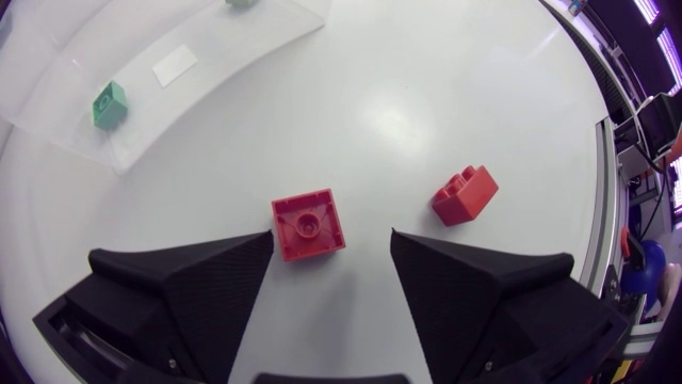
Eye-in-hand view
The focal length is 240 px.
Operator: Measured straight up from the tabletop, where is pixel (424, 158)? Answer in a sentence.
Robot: Its height is 0.0 inches.
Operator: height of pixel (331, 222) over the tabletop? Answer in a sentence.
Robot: Its height is 0.8 inches.
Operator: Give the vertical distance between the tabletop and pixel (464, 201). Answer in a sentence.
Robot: It's 1.2 inches up.
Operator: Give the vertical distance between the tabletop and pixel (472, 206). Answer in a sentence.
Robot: Its height is 1.2 inches.
